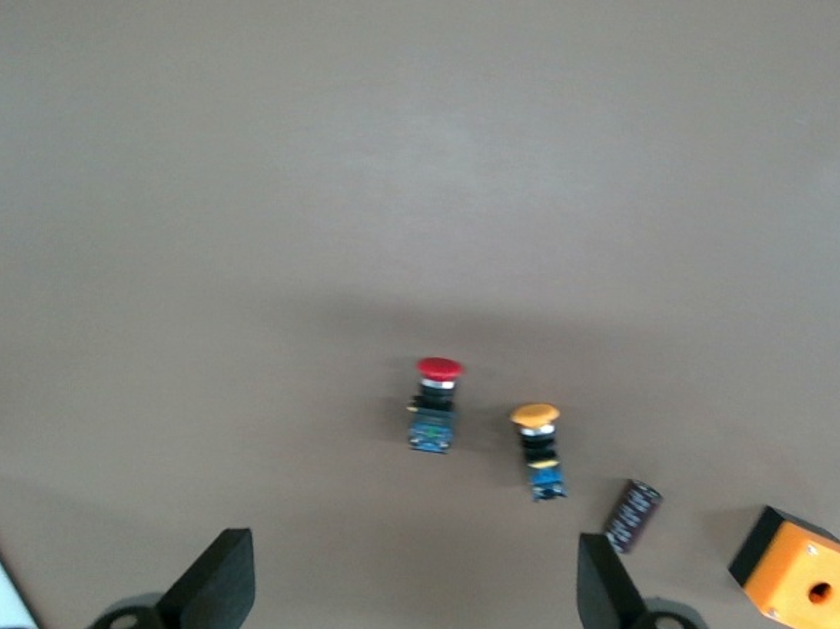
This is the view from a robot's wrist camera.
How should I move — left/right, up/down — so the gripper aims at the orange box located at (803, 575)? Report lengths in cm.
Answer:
right by 30.7 centimetres; down by 17.0 centimetres
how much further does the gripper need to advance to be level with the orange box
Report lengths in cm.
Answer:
28.1 centimetres
